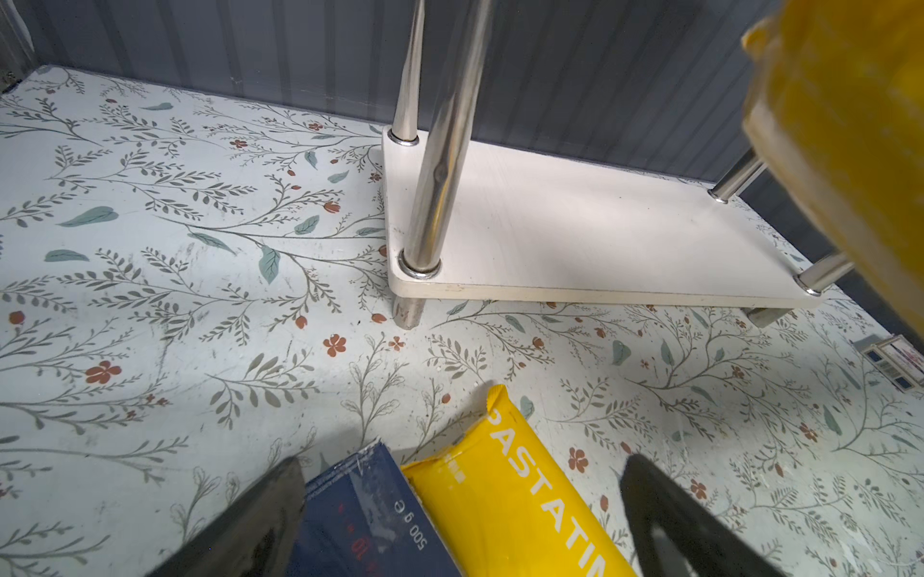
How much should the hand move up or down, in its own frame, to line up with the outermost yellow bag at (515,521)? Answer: Down by 104 millimetres
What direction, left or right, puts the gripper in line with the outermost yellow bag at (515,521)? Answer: Right
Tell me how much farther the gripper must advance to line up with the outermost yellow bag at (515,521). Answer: 47 millimetres
